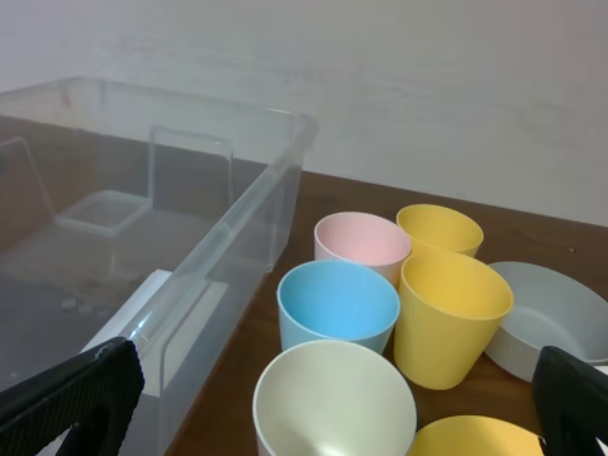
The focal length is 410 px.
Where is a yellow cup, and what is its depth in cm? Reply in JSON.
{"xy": [456, 298], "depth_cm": 32.2}
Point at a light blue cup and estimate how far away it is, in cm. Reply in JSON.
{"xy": [338, 299], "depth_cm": 29.6}
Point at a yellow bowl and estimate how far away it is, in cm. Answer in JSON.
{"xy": [462, 436], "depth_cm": 23.0}
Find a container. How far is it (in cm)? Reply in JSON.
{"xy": [119, 200], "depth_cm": 47.5}
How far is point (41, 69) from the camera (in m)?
0.62
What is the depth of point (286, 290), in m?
0.27
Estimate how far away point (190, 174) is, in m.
0.45
